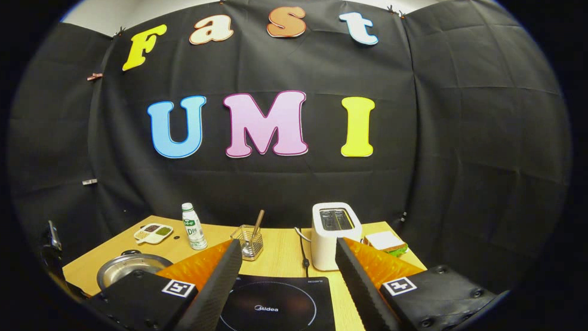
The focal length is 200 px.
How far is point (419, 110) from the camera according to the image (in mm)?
905

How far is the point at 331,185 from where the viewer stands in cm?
92.4

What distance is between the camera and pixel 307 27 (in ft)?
2.556

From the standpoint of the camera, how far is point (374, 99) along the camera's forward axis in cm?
87.7

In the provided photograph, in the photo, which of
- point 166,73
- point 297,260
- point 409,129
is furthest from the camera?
point 409,129

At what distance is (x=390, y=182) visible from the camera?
95.3 cm

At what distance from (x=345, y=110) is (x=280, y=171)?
462 mm

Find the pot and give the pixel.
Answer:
(129, 267)

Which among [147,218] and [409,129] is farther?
[409,129]

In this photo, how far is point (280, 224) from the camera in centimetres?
93.6

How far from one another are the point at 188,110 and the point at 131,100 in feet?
1.335

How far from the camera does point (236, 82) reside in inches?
31.53

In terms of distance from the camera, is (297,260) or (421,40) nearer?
(297,260)

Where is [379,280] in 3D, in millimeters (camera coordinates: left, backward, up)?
(-46, -78, -71)

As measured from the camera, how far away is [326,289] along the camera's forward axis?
1.209 ft

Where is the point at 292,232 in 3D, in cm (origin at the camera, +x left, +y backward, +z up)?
(0.3, -73.6, -31.1)

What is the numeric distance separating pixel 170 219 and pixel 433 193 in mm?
1385

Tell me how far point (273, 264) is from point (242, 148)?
58.0 centimetres
